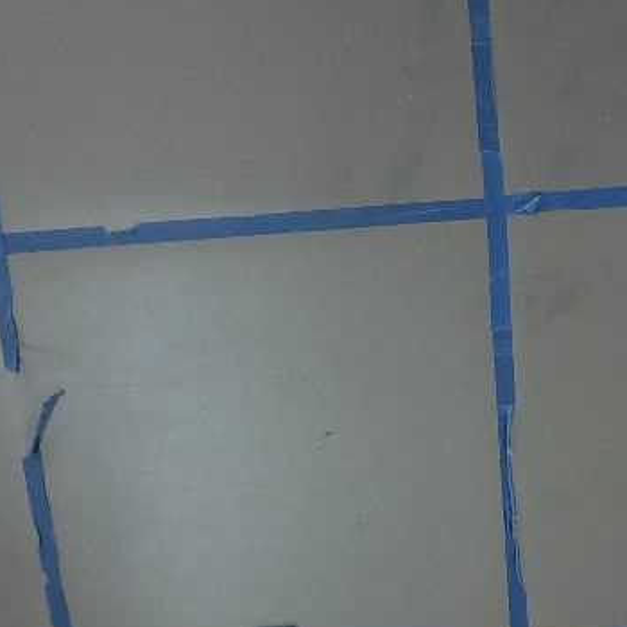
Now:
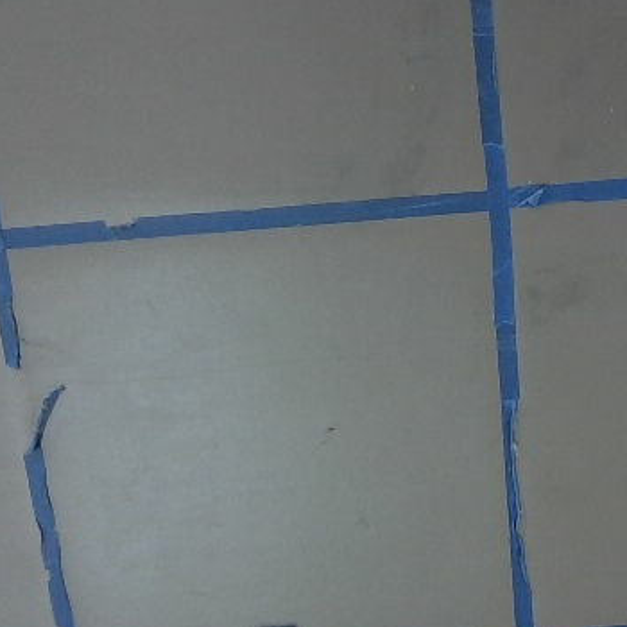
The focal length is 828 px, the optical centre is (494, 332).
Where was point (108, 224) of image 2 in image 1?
[108, 230]
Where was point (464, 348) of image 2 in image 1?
[461, 354]
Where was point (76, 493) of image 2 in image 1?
[74, 497]
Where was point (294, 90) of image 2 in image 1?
[294, 98]
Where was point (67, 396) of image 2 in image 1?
[66, 400]
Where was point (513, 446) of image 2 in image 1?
[508, 451]
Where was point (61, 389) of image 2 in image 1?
[60, 393]
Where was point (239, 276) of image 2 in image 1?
[238, 282]
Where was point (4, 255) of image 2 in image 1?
[5, 259]
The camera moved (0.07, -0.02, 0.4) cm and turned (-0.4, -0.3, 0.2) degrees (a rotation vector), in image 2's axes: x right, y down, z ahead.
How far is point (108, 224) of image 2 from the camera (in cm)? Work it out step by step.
In image 1: (108, 230)
Lens distortion: small
Corrected for the turn = (108, 230) rotated by (0.4, 0.3, -0.2) degrees = (113, 226)
Shift in x = 113 − 108 = 5 px, too small to triangulate
Estimated depth ≈ 40.2 cm
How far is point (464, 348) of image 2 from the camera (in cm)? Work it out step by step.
In image 1: (461, 354)
Lens distortion: small
Corrected for the turn = (461, 354) rotated by (0.4, 0.3, -0.2) degrees = (465, 348)
Shift in x = 465 − 464 = 1 px, too small to triangulate
Estimated depth ≈ 42.2 cm
